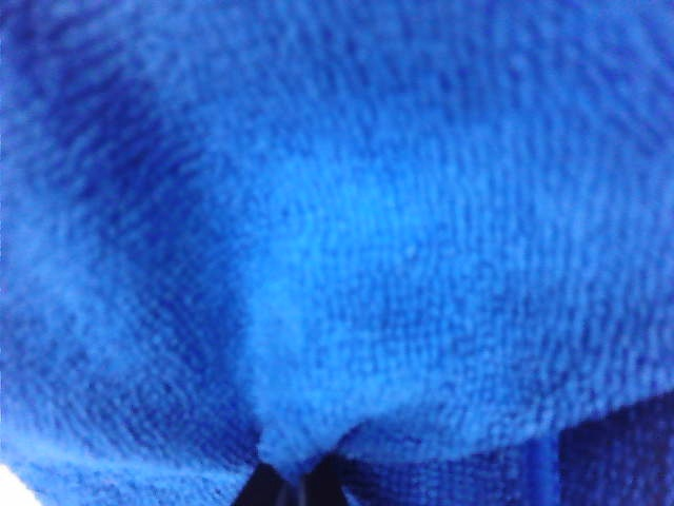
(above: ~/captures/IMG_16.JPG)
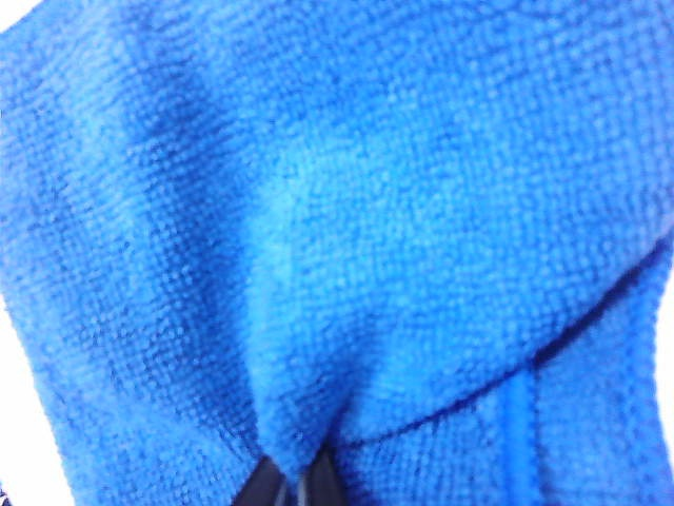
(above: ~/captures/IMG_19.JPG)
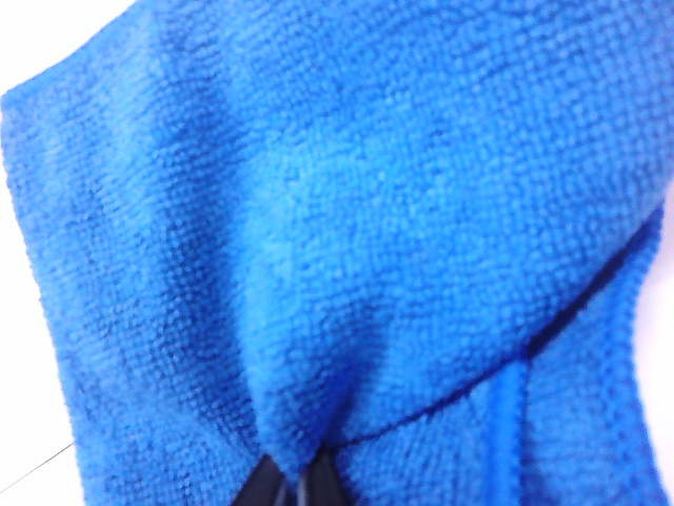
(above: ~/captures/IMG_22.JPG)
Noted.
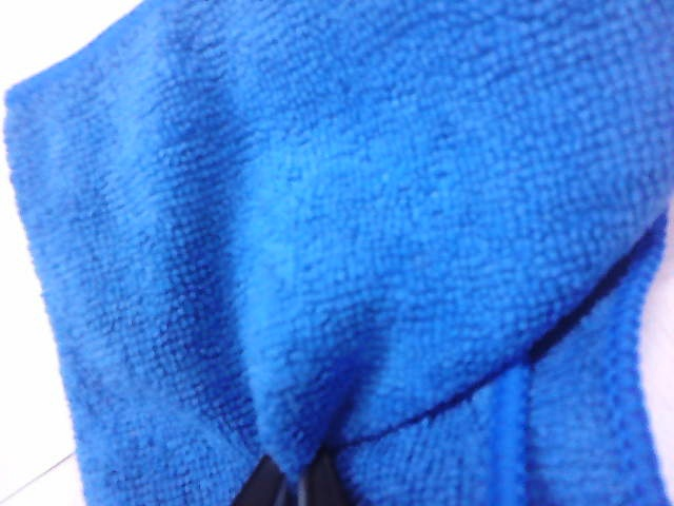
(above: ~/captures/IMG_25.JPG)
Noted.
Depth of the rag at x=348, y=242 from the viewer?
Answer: 8.7 centimetres
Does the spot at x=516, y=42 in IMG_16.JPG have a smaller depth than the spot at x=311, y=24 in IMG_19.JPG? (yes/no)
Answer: Yes
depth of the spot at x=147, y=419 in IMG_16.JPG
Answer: 9.8 centimetres
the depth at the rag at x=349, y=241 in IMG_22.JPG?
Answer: 8.8 centimetres
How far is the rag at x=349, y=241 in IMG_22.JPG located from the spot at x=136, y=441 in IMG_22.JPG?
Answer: 6.6 centimetres
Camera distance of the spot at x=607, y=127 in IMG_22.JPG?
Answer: 8.0 centimetres
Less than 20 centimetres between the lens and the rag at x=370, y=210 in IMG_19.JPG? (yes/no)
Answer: Yes
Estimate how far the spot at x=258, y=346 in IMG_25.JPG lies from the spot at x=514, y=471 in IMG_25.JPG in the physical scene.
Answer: 5.0 centimetres
